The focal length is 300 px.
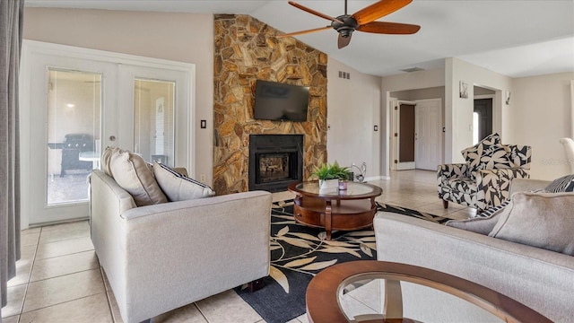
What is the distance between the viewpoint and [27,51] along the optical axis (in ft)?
10.2

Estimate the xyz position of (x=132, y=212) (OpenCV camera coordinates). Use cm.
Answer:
(-72, 23, 139)

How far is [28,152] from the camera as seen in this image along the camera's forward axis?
3.18 meters

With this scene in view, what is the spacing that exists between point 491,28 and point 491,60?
1.65m

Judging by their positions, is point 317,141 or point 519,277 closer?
point 519,277

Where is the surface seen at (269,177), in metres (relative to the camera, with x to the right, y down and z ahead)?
(-0.31, 0.28, 5.35)

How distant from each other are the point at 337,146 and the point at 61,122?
4526 mm

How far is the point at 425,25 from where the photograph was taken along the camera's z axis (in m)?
4.19

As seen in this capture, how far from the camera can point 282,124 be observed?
5.28m

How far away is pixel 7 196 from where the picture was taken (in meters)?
1.51

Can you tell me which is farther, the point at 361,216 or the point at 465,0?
the point at 465,0

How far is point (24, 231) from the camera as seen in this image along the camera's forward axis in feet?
10.1

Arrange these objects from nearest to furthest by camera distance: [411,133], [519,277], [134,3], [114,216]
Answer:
[519,277] → [114,216] → [134,3] → [411,133]

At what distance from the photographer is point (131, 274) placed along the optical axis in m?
1.38

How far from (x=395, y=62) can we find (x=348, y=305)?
5633 mm

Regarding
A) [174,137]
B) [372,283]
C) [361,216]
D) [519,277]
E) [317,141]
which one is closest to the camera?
[519,277]

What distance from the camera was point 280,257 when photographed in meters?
2.41

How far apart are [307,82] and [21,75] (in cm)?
404

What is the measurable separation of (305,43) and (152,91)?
2903 millimetres

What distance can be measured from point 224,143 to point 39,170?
2.24 metres

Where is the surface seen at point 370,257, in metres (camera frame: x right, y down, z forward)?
(0.67, 0.77, 2.41)

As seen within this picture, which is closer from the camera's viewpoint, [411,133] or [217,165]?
[217,165]

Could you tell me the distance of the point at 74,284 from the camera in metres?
1.96
